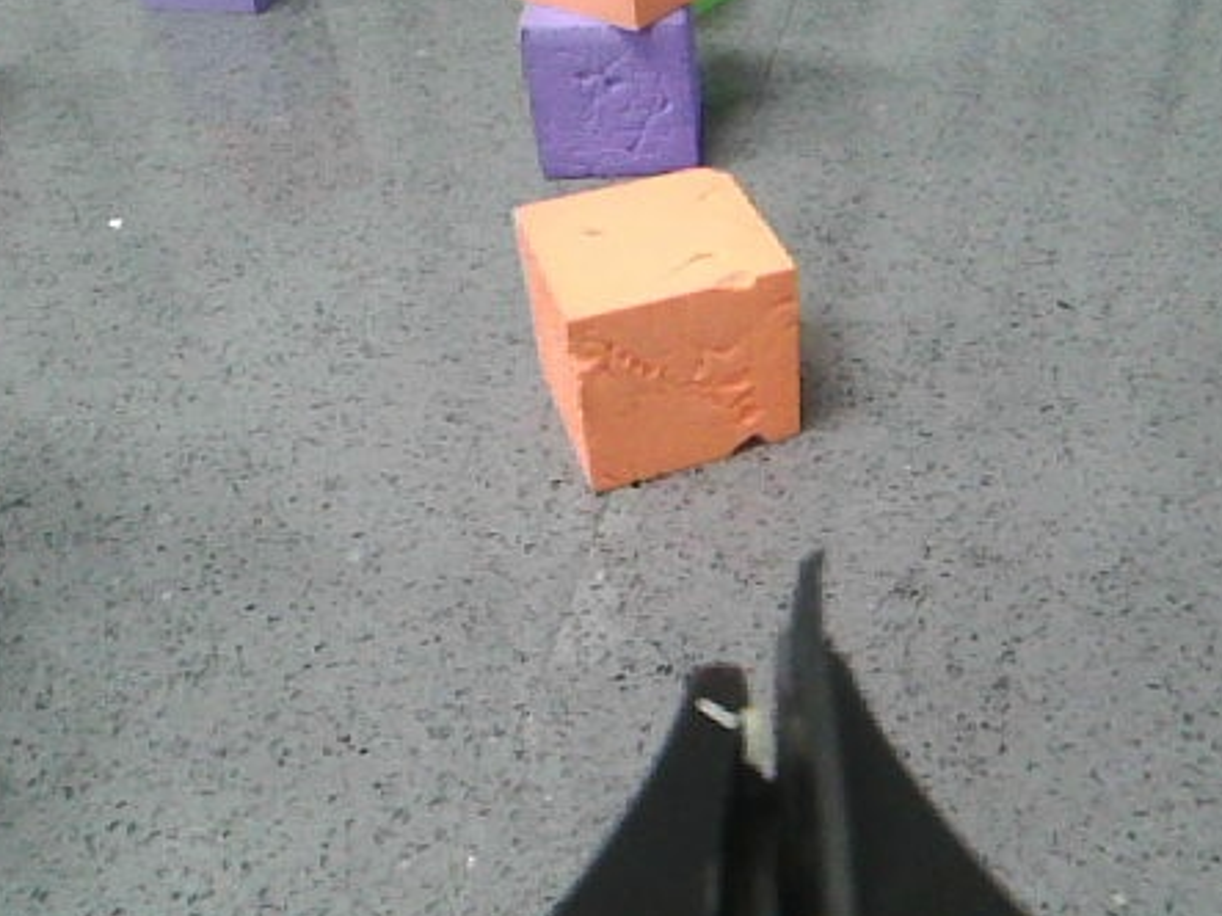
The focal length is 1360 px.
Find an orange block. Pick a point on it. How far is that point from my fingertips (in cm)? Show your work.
Where the fingertips would meet: at (781, 766), depth ~ 11.7 cm
Orange block: at (660, 280), depth ~ 34.8 cm
Ahead = object depth - fingertip depth = 34.8 - 11.7 = 23.1 cm
Right of the fingertips ~ -2.5 cm
Down from the fingertips ~ -6.1 cm
Straight-line distance = sqrt(ahead**2 + right**2 + down**2) = sqrt(23.1**2 + (-2.5)**2 + (-6.1)**2) = 24.0 cm
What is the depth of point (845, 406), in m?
0.40
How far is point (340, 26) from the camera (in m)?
0.62
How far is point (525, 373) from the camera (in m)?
0.42
